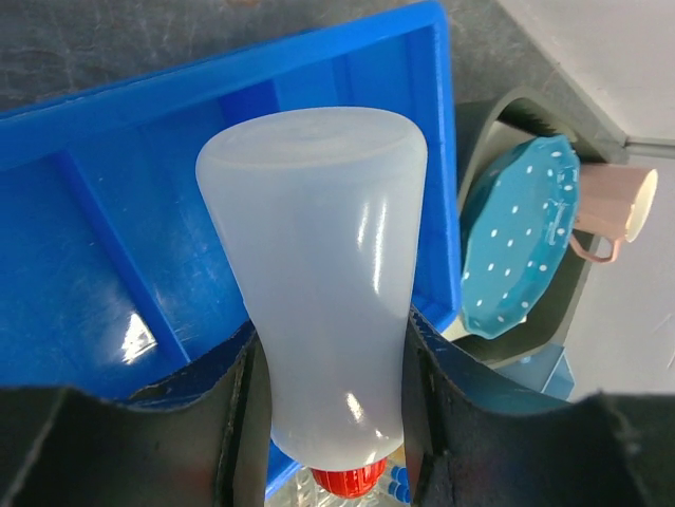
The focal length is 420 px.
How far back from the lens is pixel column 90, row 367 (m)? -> 0.213 m
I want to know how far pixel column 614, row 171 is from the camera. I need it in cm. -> 44.6 cm
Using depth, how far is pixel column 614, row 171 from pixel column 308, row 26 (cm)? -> 38.1 cm
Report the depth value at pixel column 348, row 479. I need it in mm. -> 128 mm
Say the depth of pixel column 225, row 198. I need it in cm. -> 8.7 cm
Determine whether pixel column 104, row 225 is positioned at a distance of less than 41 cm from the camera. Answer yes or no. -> Yes
